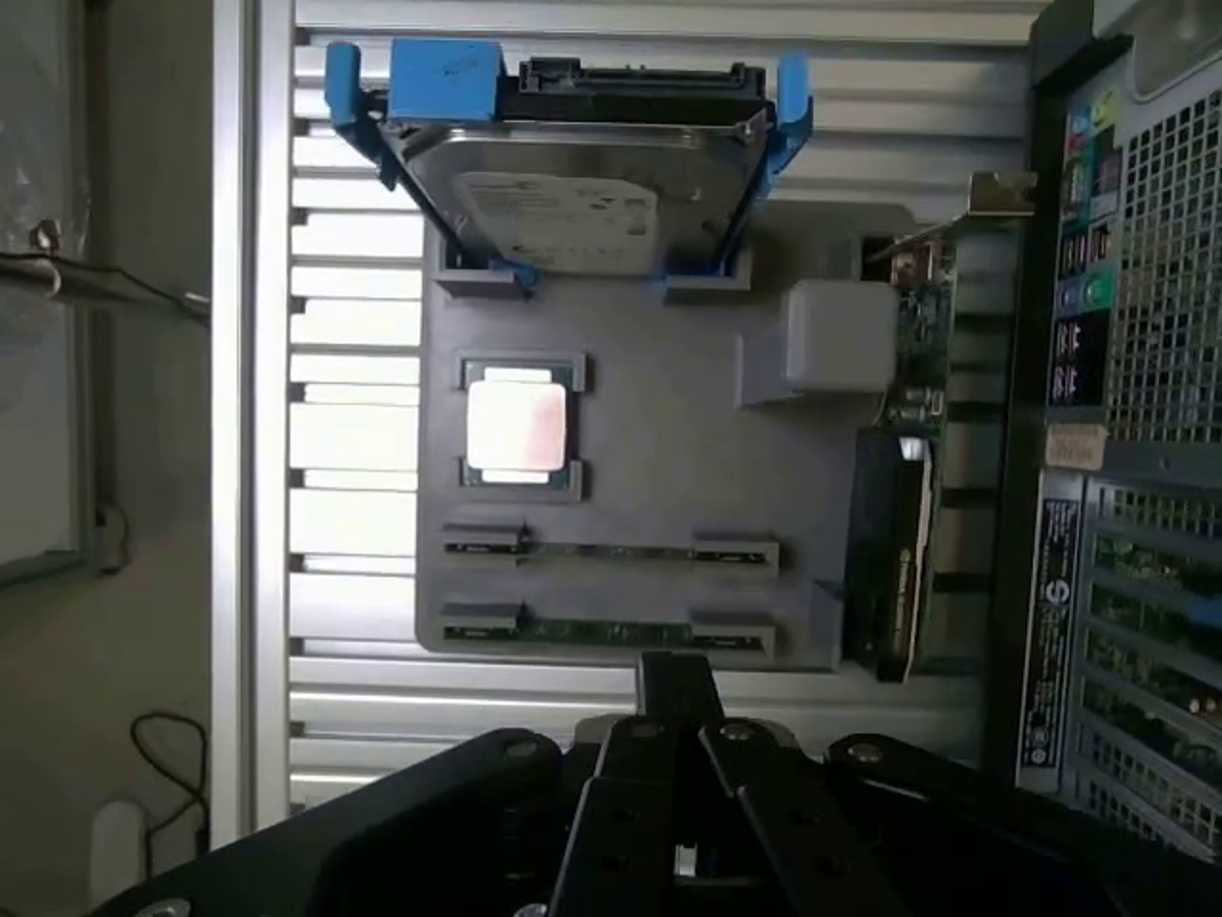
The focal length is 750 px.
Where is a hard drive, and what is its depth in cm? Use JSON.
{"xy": [575, 201], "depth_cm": 22.9}
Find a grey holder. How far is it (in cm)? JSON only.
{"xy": [650, 478], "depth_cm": 33.4}
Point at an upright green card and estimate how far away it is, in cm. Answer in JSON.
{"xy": [913, 478], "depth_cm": 25.9}
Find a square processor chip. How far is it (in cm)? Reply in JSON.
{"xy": [520, 425], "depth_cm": 32.1}
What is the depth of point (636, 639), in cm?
33.9
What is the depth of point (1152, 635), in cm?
27.4
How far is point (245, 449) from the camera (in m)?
0.351
